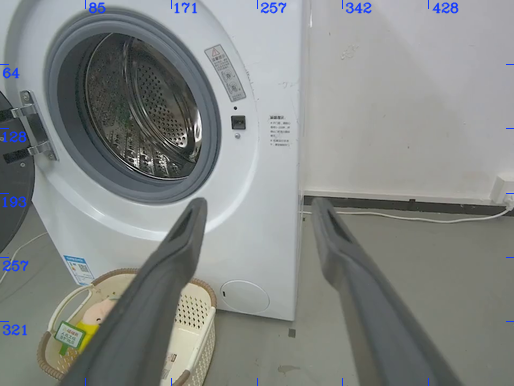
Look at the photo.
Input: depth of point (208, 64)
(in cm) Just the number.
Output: 37.6
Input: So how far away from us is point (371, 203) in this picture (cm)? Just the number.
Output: 97.6
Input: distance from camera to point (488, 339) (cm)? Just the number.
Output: 55.8
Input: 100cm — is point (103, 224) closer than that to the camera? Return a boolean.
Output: true
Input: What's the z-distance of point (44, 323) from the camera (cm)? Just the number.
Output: 65.3
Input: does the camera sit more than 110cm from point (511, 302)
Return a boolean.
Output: false
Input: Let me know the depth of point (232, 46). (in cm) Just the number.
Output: 35.3
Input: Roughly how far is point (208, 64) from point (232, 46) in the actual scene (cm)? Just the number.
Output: 4.6
